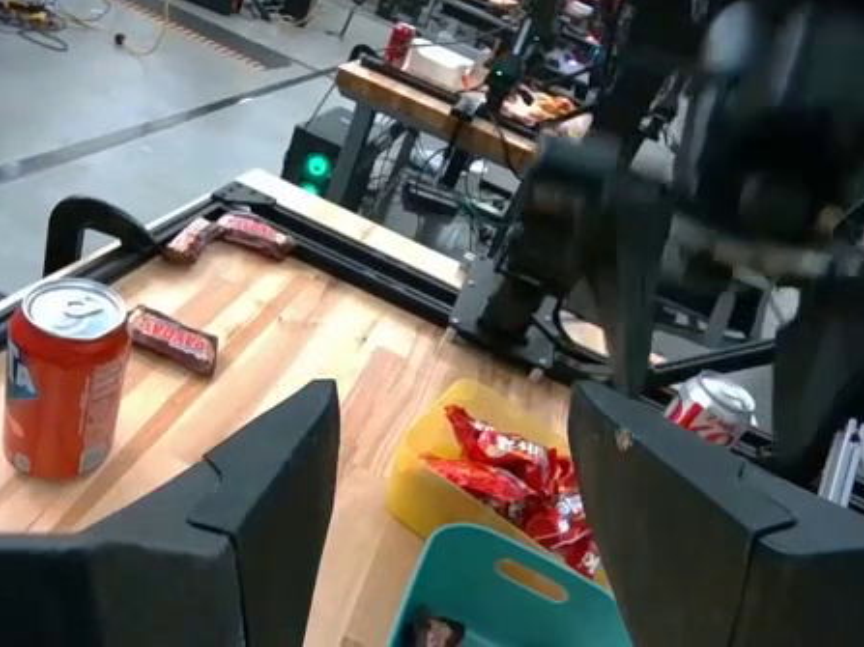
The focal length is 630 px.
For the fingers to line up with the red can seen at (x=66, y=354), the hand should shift 19.8 centimeters to the left.
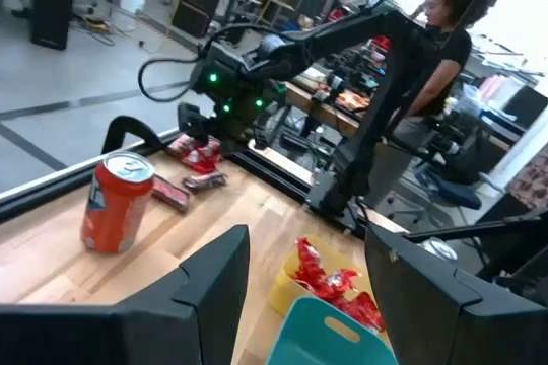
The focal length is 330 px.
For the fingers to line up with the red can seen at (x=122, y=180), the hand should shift 18.4 centimeters to the left.
